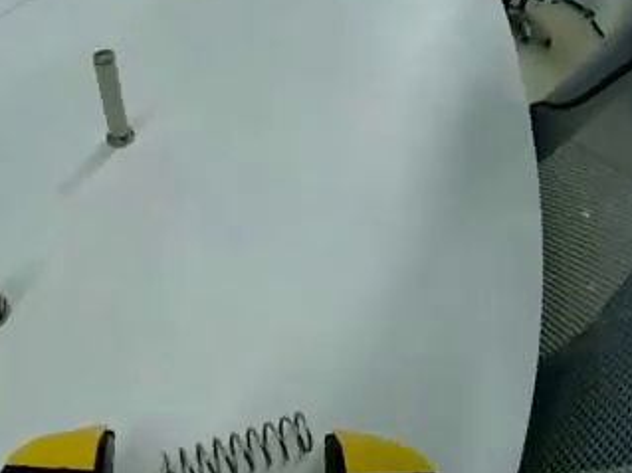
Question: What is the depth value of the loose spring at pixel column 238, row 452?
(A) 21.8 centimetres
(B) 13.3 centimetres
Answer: B

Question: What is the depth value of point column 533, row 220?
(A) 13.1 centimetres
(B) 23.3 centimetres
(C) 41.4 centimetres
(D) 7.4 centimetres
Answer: B

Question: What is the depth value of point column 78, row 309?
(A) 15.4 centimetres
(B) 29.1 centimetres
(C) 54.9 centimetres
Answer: A

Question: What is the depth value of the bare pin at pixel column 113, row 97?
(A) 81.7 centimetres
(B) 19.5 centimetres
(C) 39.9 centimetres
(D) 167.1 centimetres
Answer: B

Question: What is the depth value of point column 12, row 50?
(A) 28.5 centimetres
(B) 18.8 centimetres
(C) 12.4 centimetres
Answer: A

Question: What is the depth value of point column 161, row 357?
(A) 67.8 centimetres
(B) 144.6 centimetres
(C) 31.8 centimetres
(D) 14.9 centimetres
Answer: D

